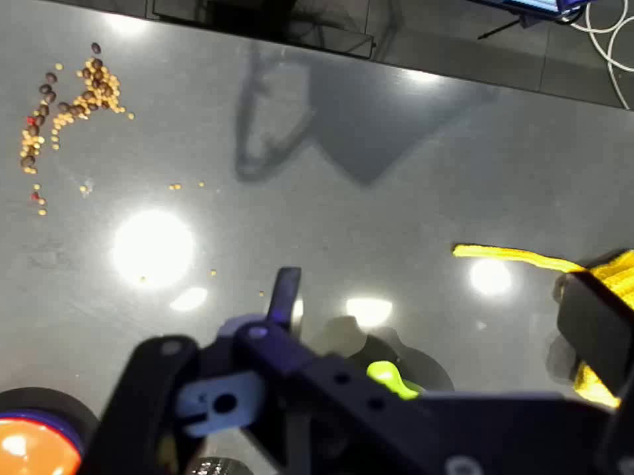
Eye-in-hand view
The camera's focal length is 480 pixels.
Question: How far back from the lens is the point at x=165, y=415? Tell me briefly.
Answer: Looks like 9 cm.

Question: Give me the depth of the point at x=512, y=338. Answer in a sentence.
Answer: That's 61 cm.

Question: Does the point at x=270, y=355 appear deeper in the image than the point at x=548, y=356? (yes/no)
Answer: No.

